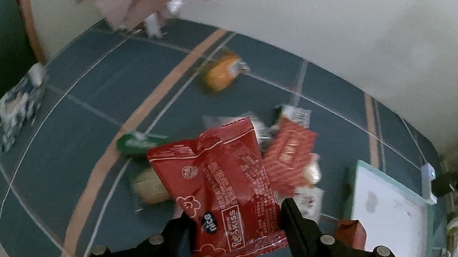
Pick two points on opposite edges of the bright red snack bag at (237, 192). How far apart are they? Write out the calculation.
Actual size ≈ 4.6 cm
Opposite edges: (184, 210), (269, 182)
Size in the image = √((269 - 184)² + (210 - 182)²) = 89 px
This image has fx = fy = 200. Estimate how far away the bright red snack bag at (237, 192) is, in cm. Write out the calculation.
Distance = focal length · actual size / size in the image = 200 · 4.6 / 89 = 10.3 cm
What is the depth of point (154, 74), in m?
0.33
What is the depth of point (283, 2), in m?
0.36
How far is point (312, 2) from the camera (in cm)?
33.6
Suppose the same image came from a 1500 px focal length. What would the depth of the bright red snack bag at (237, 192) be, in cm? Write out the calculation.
Distance = focal length · actual size / size in the image = 1500 · 4.6 / 89 = 77.5 cm
